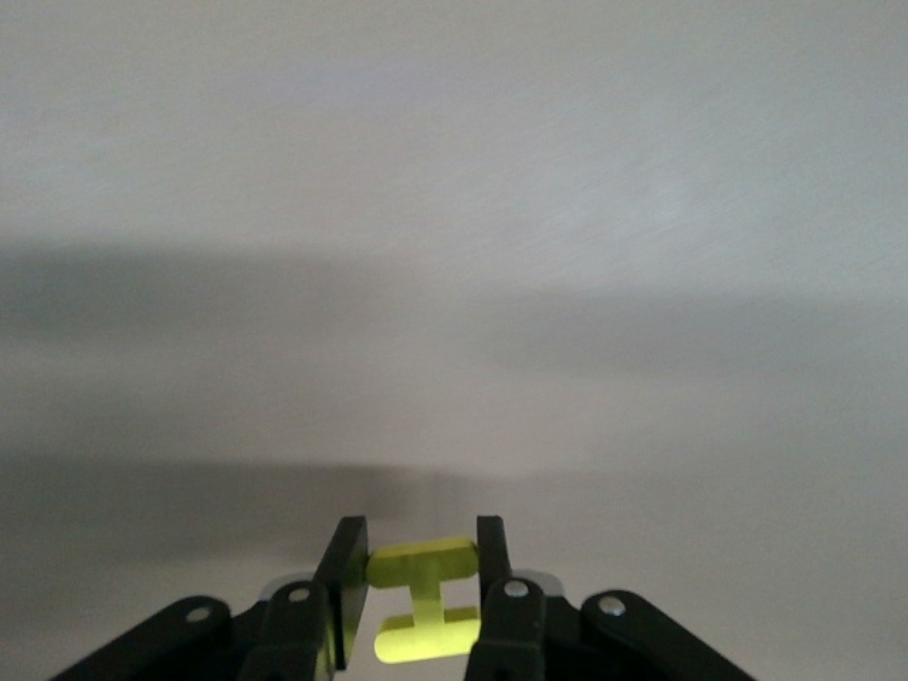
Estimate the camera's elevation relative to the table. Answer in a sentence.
It's 19.5cm up.
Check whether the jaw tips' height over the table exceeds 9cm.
No
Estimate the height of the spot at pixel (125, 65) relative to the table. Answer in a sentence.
Its height is 0.0cm.
